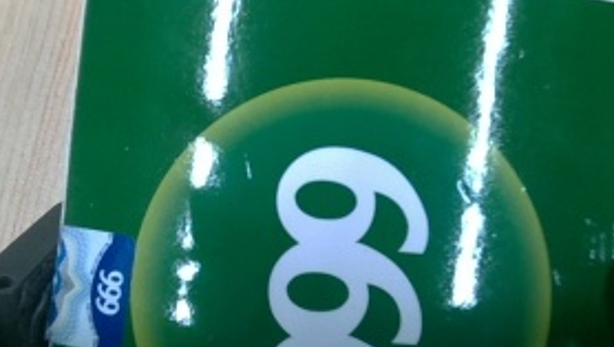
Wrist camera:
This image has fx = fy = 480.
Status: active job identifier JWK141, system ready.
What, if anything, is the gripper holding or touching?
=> A dark part at the left edge, possibly a gripper finger, appears beside the green object, but it is unclear whether it is touching or holding it.
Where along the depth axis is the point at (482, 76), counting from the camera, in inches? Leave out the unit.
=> 2.8
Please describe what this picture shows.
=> The picture shows a close view of a glossy green object with large white rounded characters inside a yellow-edged circle, a small blue and white label at its side, and a pale wood-like surface at the left.
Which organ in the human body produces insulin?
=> The pancreas
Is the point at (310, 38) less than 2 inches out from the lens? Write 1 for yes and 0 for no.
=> 0
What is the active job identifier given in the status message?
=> JWK141
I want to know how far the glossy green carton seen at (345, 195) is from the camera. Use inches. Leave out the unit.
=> 2.7
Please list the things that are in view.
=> Glossy printed object, small label, dark part, pale wood-like surface
